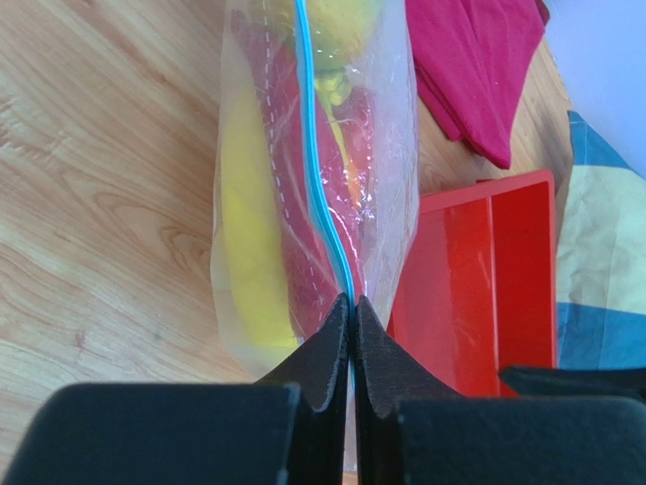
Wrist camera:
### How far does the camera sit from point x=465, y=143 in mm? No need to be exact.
505

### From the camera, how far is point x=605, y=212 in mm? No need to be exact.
576

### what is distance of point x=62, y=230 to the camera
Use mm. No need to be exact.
257

